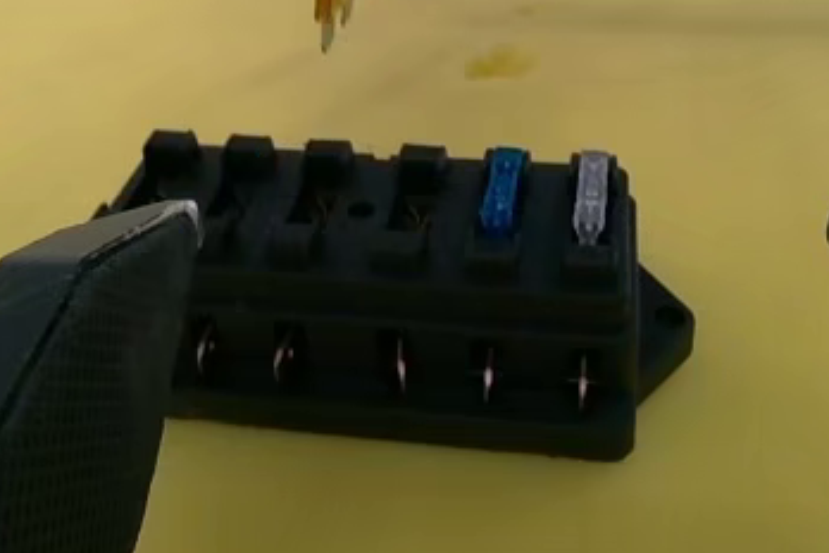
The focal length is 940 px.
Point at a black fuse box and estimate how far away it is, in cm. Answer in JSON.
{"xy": [413, 294], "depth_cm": 14.1}
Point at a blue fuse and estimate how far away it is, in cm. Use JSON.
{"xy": [499, 210], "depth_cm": 14.7}
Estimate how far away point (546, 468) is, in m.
0.146
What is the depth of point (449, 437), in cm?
14.6
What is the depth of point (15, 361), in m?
0.064
